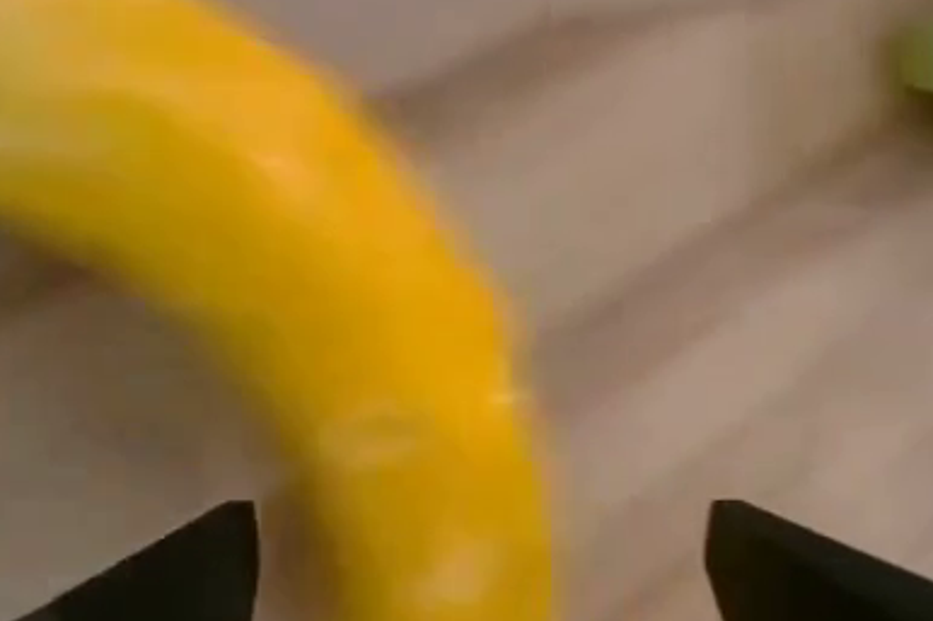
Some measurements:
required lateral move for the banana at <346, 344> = left
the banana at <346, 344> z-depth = 9.0 cm
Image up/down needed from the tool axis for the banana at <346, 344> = up
